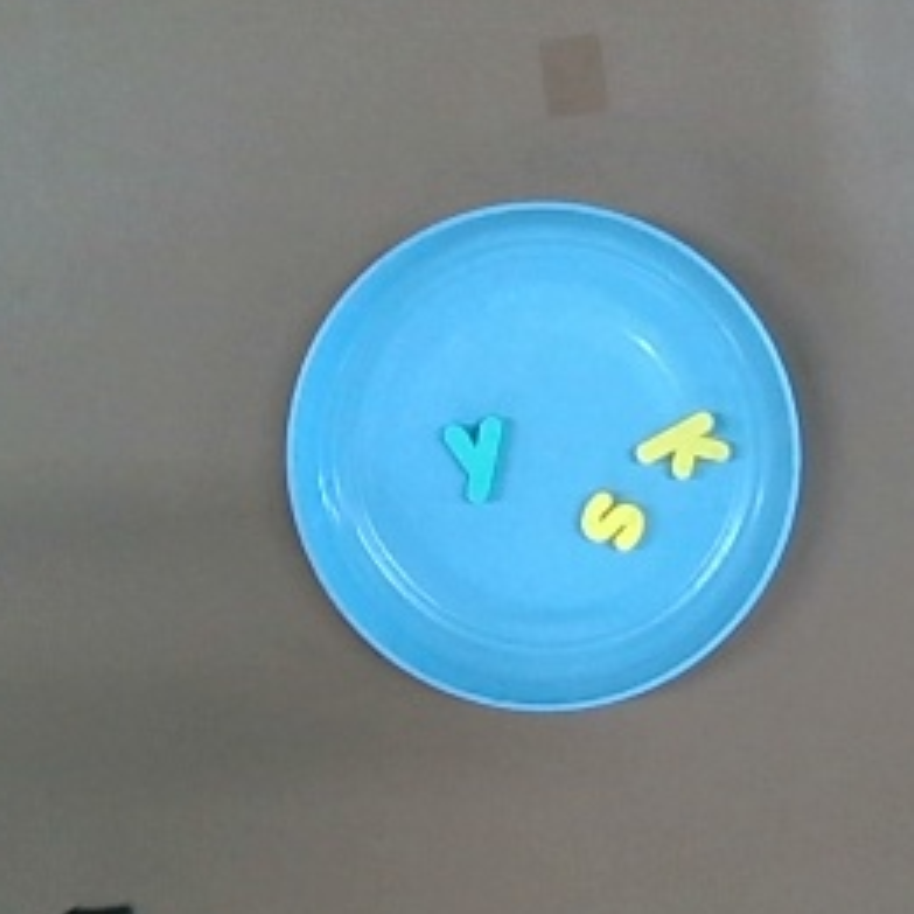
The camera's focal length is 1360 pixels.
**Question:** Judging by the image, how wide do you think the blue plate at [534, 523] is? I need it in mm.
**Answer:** 196 millimeters

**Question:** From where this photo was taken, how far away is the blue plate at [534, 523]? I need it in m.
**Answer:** 0.54 meters

